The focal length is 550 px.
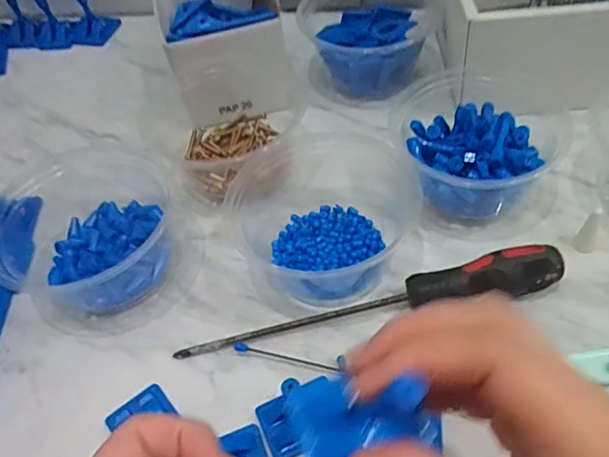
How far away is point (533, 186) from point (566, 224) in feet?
0.14

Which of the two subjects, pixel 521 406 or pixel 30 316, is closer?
pixel 521 406

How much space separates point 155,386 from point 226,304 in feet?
0.22

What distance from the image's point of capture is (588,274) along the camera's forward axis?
0.34 m

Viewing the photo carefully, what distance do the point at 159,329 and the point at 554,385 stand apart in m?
0.26

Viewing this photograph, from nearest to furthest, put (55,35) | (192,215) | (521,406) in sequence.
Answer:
(521,406), (192,215), (55,35)

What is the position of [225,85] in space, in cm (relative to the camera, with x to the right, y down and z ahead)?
(-6.2, -11.5, 45.6)

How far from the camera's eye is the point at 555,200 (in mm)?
379

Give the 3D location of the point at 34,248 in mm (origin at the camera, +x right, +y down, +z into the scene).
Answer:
(-194, 15, 415)

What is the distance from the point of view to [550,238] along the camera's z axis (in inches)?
14.11

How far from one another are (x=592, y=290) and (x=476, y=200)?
0.09 meters

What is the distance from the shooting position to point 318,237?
375 mm

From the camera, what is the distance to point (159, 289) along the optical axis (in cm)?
37.7

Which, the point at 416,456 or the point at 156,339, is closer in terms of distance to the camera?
the point at 416,456

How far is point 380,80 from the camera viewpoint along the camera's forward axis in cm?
45.0

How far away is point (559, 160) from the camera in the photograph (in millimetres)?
403

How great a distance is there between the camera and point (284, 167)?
41.5 cm

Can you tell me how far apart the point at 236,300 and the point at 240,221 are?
0.06m

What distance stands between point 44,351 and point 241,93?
244mm

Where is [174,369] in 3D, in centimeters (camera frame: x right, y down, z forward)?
(-7.8, 8.6, 33.8)

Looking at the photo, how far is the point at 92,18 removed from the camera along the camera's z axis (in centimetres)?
57.9

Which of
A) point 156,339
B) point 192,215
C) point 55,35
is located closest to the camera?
point 156,339

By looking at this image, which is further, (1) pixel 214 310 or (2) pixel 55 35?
(2) pixel 55 35
